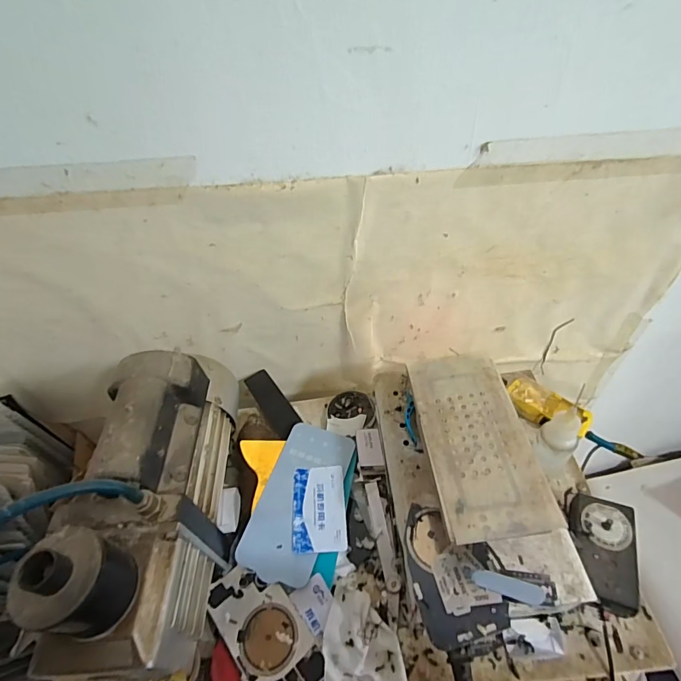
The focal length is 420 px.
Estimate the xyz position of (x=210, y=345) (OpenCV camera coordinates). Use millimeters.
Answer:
(-172, 7, 553)

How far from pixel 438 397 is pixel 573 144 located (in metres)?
0.28

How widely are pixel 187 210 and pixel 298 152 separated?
0.13m

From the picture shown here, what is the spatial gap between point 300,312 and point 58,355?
0.34m

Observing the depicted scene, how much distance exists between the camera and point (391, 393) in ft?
1.48

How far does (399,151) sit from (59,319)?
456mm

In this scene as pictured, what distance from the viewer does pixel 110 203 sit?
419 millimetres

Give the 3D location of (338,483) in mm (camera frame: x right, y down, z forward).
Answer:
(-2, 154, 449)

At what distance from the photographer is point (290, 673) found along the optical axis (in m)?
0.36

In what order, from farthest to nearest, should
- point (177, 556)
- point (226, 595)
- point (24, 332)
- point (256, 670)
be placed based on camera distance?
point (24, 332), point (226, 595), point (256, 670), point (177, 556)

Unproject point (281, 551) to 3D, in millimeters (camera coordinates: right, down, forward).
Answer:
(-59, 208, 413)

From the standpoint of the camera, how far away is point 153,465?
34.1cm

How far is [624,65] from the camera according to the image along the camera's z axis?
35.9 cm

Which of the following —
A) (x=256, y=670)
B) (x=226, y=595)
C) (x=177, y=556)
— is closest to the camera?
(x=177, y=556)

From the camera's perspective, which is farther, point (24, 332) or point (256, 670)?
point (24, 332)

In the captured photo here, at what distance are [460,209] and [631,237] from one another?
0.21 metres

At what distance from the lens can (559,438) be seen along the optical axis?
39.5cm

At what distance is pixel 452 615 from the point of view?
0.31 m

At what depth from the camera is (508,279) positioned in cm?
50.9

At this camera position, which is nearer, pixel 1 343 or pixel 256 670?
pixel 256 670

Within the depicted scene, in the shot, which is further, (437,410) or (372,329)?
(372,329)

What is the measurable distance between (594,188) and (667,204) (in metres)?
0.09

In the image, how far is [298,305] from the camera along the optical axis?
51.9cm
